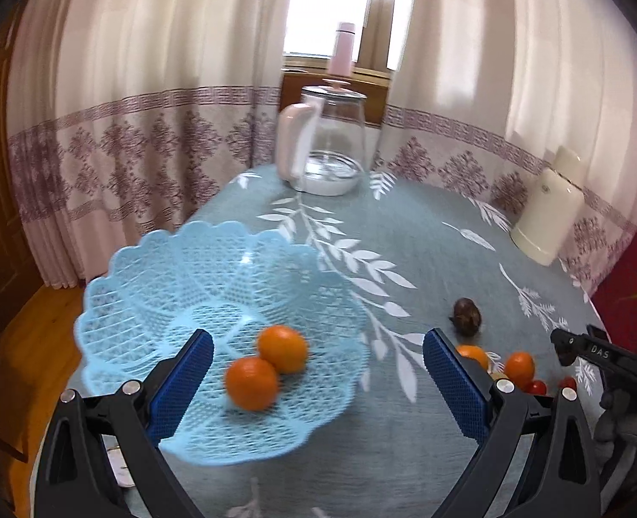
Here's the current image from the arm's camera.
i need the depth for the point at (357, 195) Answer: I'd estimate 47.7 cm.
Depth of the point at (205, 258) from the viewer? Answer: That's 24.4 cm.
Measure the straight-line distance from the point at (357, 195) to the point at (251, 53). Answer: It's about 43.6 cm.
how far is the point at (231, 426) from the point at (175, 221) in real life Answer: Just about 73.8 cm.
